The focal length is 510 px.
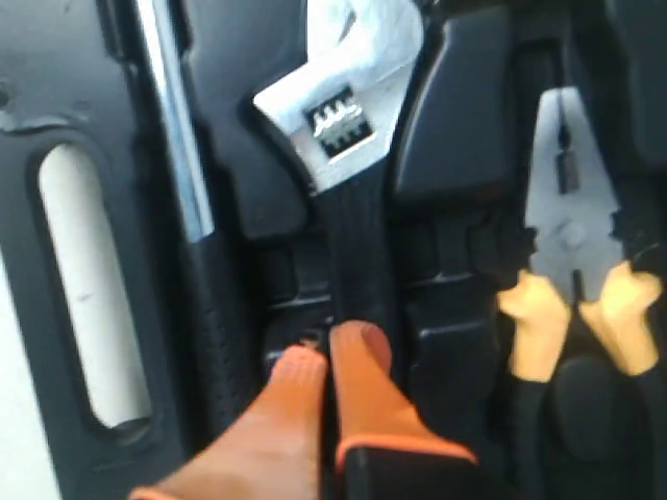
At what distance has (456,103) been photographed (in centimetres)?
14.0

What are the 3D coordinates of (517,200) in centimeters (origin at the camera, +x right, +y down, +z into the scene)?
(5.4, -0.8, 14.9)

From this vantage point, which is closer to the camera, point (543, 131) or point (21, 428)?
point (543, 131)

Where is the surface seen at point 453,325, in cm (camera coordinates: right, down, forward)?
(3.5, 2.8, 14.7)

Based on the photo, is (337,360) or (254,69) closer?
(337,360)

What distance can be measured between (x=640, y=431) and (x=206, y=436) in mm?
130

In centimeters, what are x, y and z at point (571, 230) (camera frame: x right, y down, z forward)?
(6.7, 0.0, 14.5)

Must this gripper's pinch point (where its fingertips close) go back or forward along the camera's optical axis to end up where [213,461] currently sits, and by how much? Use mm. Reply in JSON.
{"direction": "back", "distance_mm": 52}

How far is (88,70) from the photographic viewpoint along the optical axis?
0.480ft

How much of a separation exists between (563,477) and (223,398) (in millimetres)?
107

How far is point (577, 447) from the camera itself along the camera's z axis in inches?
6.06

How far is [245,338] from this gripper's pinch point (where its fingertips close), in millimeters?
45

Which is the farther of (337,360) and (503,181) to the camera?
(503,181)

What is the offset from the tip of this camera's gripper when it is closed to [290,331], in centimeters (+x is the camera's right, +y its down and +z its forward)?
(-1.2, -0.1, 3.6)

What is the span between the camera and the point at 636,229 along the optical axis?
0.475 ft

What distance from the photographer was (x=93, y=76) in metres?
0.15

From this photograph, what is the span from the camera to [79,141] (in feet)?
0.49

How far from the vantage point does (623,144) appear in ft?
0.45

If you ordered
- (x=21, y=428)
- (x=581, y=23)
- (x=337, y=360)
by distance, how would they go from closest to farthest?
(x=337, y=360) → (x=581, y=23) → (x=21, y=428)

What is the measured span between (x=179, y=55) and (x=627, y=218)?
13.5 cm

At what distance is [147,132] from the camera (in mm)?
150

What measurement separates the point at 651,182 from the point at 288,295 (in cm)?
10.9

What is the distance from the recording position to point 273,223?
152 millimetres

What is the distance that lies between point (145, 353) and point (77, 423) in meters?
0.03

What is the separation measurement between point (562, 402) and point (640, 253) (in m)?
0.05

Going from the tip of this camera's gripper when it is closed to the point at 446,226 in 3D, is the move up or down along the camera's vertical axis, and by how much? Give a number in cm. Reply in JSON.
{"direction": "up", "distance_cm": 3.3}

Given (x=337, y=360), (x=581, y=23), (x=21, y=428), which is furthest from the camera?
(x=21, y=428)
